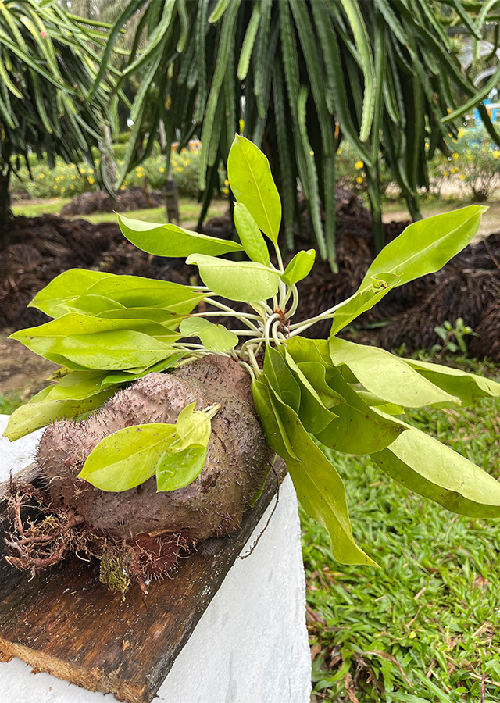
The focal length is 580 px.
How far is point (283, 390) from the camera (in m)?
0.514
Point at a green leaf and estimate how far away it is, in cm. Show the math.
Location: (319, 487)
Opposite edges: (272, 390), (355, 562)
Size in pixels = √((355 - 272)² + (562 - 390)²) = 191 px
Physical size ≈ 15.5 cm
Depth = focal length × physical size / size in pixels = 580 × 15.5 / 191 = 47.1 cm
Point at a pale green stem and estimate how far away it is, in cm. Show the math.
Location: (317, 318)
Opposite edges: (290, 334), (355, 294)
Size in pixels = √((355 - 290)² + (334 - 294)²) = 76 px
Physical size ≈ 7.7 cm
Depth = focal length × physical size / size in pixels = 580 × 7.7 / 76 = 58.8 cm
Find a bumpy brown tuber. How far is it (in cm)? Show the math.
Location: (144, 510)
Opposite edges: (25, 566), (250, 400)
Size in pixels = √((250 - 25)² + (566 - 400)²) = 280 px
Physical size ≈ 22.4 cm
Depth = focal length × physical size / size in pixels = 580 × 22.4 / 280 = 46.4 cm
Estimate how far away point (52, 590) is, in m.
0.455
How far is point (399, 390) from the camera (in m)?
0.417
